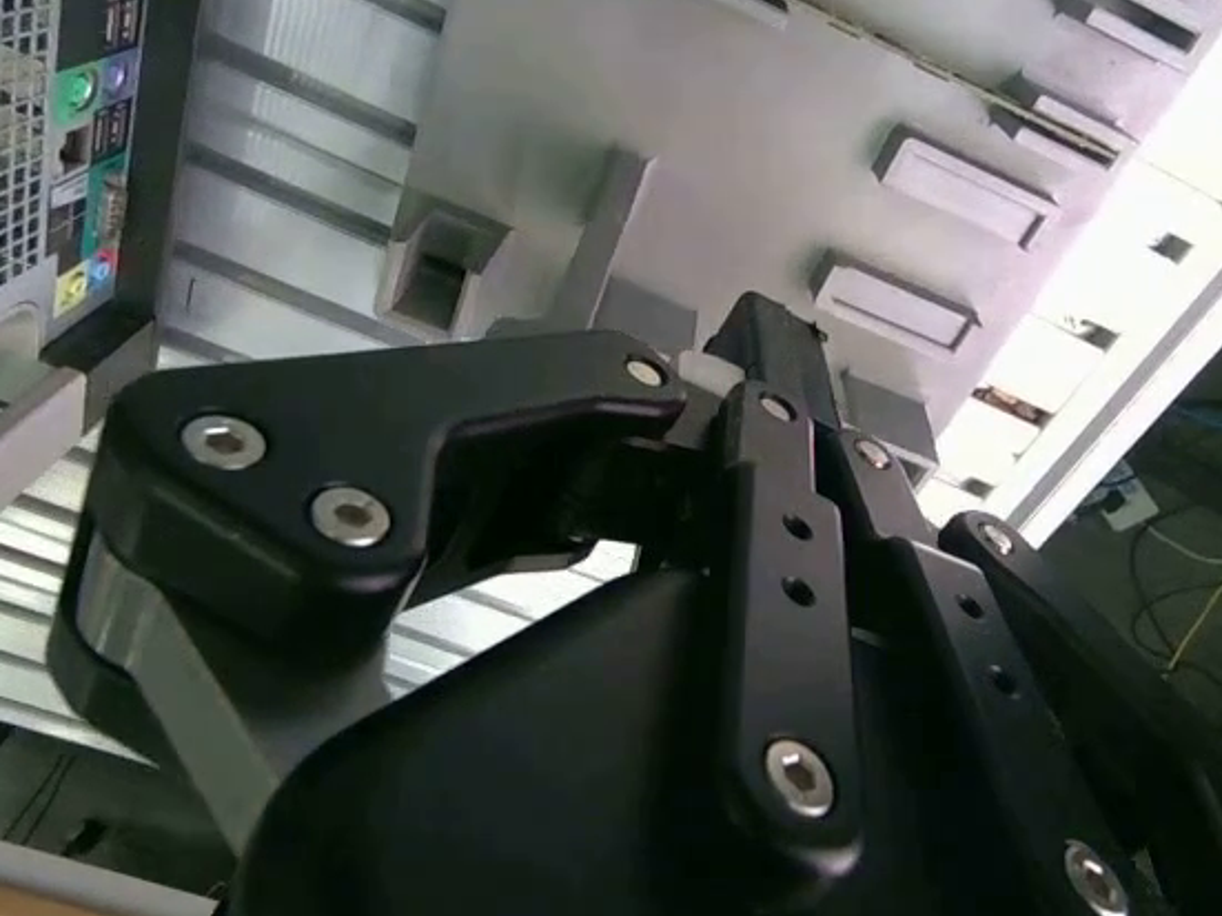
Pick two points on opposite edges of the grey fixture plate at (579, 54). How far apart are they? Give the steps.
Real span ≈ 21.6 cm
Edge pixels: (451, 13), (1105, 186)
Apparent span = √((1105 − 451)² + (186 − 13)²) = 676 px
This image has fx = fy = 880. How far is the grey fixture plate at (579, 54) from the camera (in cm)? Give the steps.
Depth = focal length × real span / apparent span = 880 × 21.6 / 676 = 28.1 cm
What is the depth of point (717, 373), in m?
0.140
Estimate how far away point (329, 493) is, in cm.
7.4
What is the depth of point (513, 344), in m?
0.109
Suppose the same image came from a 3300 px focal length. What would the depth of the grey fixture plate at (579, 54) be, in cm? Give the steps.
Depth = focal length × real span / apparent span = 3300 × 21.6 / 676 = 105.4 cm
